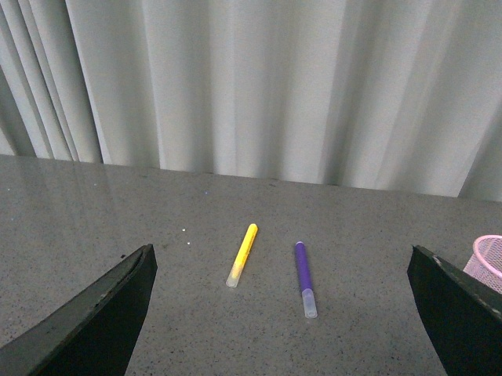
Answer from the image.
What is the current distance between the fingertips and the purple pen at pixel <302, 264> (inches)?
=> Approximately 14.8 inches
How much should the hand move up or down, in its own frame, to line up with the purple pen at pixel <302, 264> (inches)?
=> Down by 10.0 inches
